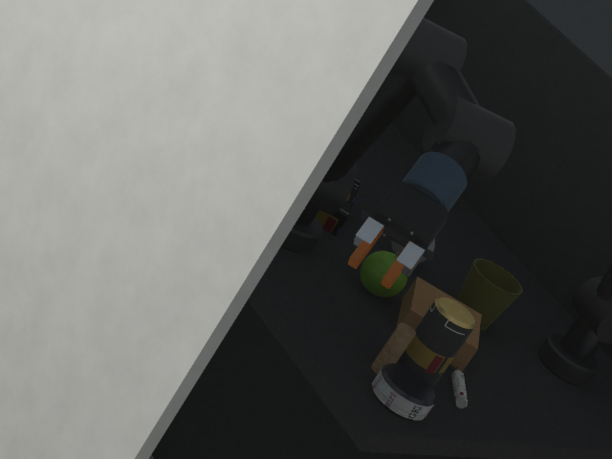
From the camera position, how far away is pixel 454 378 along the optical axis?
95.01 inches

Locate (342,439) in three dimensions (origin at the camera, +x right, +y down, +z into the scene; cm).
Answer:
(7.1, 40.3, 325.3)

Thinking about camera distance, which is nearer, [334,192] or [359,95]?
[359,95]

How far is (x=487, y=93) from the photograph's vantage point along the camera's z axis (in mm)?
3100

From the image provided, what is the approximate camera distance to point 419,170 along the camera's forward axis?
2.221m

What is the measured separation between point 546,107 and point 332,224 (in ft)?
1.841

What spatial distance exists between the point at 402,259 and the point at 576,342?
575 millimetres

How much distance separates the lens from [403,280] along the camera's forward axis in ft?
8.253

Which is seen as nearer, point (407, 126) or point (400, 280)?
point (400, 280)

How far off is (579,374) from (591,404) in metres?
0.049

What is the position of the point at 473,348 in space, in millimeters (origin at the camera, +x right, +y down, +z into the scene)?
(243, 173, 2458)

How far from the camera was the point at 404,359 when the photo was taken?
7.658ft

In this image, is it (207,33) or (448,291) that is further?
(448,291)

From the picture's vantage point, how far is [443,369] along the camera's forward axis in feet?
7.658

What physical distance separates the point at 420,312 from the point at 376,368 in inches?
6.68

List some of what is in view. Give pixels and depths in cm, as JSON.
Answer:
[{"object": "cylinder", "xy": [394, 346], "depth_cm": 230.3}]

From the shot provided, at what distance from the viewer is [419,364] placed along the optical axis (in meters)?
2.322

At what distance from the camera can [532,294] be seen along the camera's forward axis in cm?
289.1
